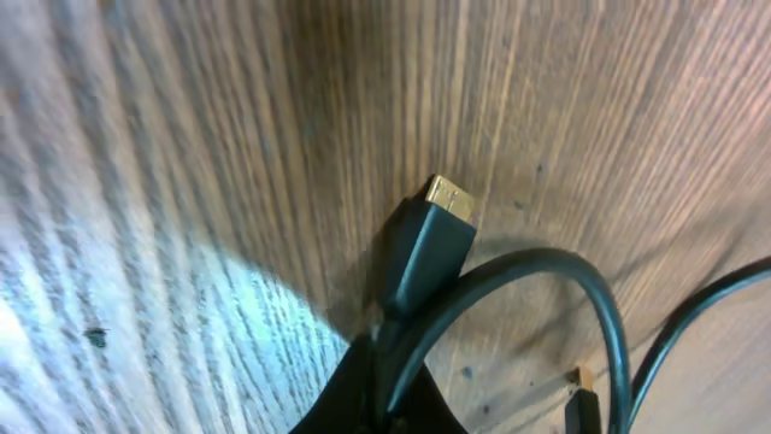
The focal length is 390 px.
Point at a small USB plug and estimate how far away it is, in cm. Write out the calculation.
Position in the image: (431, 234)
Endpoints: (394, 318), (451, 183)
Span in pixels = √((451 - 394)² + (318 - 183)²) = 147 px
Actual span ≈ 3.0 cm
Depth = focal length × actual span / span in pixels = 390 × 3.0 / 147 = 8.0 cm
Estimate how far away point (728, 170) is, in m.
0.112
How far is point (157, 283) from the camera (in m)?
0.071
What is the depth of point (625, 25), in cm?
7.3
